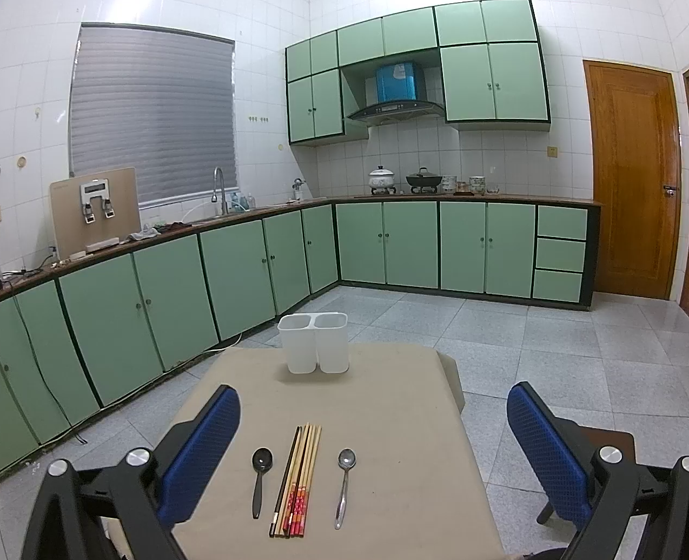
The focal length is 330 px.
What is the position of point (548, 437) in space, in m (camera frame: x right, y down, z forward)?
(0.065, 0.051, 0.083)

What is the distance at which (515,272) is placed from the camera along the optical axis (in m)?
2.193

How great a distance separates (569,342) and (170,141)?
117.36 inches

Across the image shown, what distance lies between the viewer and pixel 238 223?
2.017 m

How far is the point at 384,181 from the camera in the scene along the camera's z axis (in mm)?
2772

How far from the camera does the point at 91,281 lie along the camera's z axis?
125.6 cm

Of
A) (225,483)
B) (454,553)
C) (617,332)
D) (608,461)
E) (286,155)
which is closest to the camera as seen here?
(608,461)

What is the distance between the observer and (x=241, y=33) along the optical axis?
230.8 cm

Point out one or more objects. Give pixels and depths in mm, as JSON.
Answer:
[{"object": "wooden door", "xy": [632, 182], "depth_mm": 1866}, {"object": "white two-compartment holder", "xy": [314, 343], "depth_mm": 719}, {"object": "black spoon", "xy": [260, 479], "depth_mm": 446}, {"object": "metal spoon", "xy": [343, 482], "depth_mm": 438}, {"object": "small table", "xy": [401, 463], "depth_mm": 464}]

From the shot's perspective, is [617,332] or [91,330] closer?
[91,330]

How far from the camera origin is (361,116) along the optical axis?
2.579 meters

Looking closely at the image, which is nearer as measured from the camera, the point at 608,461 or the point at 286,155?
the point at 608,461

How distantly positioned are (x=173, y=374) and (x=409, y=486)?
5.685 feet

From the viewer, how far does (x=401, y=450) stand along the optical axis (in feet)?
1.615

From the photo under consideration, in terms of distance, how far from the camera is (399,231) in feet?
8.561

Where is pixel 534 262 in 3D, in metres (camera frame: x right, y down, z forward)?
(1.346, -0.137, 2.093)

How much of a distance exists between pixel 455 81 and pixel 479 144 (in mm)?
648

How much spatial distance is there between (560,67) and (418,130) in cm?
145.8
